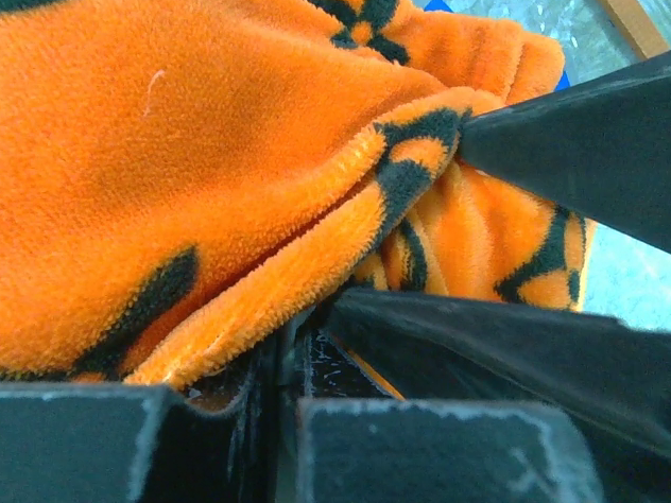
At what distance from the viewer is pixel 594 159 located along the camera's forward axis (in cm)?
13.1

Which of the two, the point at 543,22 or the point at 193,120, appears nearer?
the point at 193,120

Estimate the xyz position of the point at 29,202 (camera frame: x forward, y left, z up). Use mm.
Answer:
(69, 48, 8)

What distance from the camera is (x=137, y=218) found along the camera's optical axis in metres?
0.079

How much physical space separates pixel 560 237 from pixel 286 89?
107mm

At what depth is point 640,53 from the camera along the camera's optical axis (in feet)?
1.244

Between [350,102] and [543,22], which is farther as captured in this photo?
[543,22]

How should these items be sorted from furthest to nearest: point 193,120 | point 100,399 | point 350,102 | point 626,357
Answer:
point 350,102 → point 193,120 → point 626,357 → point 100,399

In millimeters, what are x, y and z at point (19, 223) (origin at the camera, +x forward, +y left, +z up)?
(68, 49, 4)

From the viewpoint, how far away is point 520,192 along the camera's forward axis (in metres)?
0.156

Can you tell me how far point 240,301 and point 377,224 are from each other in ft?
0.119

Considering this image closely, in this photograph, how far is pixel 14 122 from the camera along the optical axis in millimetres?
69

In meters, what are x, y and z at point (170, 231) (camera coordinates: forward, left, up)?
(0.081, 0.030, 0.004)

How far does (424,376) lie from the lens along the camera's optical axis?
3.67 inches

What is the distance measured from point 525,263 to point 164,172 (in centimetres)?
12.2

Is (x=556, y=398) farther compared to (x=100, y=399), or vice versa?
(x=556, y=398)

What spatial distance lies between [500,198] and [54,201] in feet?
0.433

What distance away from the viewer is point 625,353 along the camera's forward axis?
6.3 cm

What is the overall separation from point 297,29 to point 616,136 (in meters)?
0.090

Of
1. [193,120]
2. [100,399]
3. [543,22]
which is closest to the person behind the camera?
[100,399]

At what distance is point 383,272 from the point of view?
124mm

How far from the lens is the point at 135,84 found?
0.081 m
